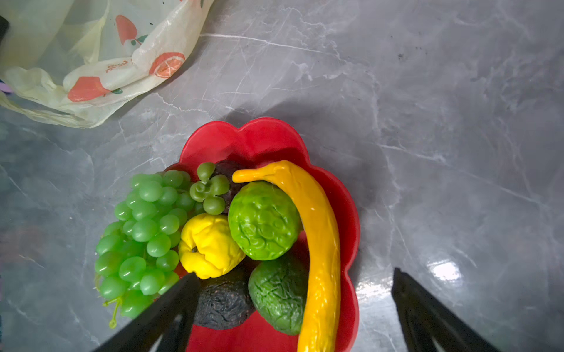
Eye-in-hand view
[INFO] the point at (203, 57) rearward offset from the point at (209, 283) (inches): 4
[INFO] more remote of the point at (347, 199) and the point at (82, 313): point at (82, 313)
[INFO] estimated depth of the point at (242, 122) (inches): 10
[INFO] 3D distance between the point at (347, 199) and the point at (82, 313) (inches): 19
[INFO] line length the point at (242, 122) to the point at (506, 36) (inches): 11
[INFO] the point at (506, 36) observed depth (inches): 7
[INFO] depth at the point at (448, 33) (inches): 7
